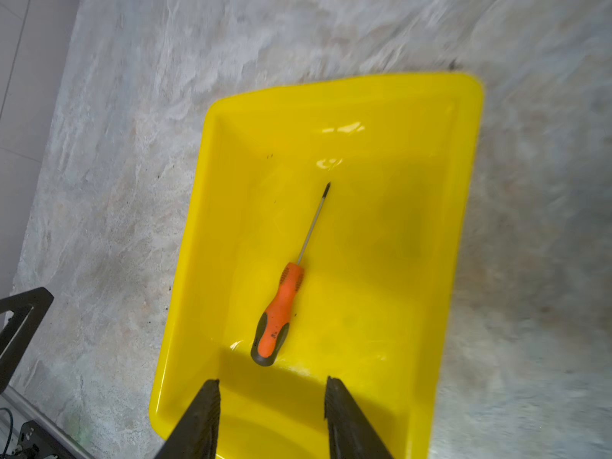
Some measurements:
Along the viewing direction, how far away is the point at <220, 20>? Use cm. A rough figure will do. 32 centimetres
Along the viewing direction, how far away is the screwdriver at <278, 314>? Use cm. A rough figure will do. 22 centimetres
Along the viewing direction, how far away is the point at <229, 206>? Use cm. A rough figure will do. 23 centimetres
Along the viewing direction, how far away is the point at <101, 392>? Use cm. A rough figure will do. 29 centimetres
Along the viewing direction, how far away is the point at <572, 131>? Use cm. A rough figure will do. 19 centimetres
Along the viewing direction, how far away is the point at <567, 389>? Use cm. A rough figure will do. 17 centimetres
